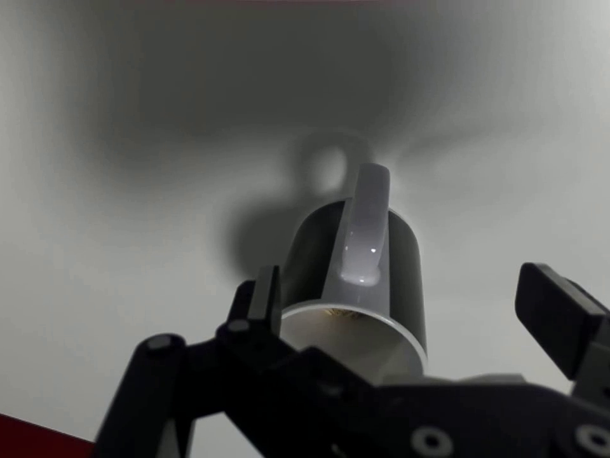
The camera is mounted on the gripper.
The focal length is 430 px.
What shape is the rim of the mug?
Round.
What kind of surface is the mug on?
A plain, pale, smooth surface.
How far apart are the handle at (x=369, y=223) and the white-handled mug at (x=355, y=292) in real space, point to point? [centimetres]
The estimated distance from the white-handled mug at (x=355, y=292) to the handle at (x=369, y=223) is 3.4 centimetres.
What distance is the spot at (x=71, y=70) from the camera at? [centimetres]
The range from the camera to the spot at (x=71, y=70) is 27.3 centimetres.
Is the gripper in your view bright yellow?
No, it's black.
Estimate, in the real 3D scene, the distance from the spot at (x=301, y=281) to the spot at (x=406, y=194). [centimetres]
The distance of the spot at (x=301, y=281) from the spot at (x=406, y=194) is about 9.8 centimetres.
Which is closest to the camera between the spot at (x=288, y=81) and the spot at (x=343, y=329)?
From the camera's viewpoint, the closer of the spot at (x=288, y=81) and the spot at (x=343, y=329) is the spot at (x=288, y=81).
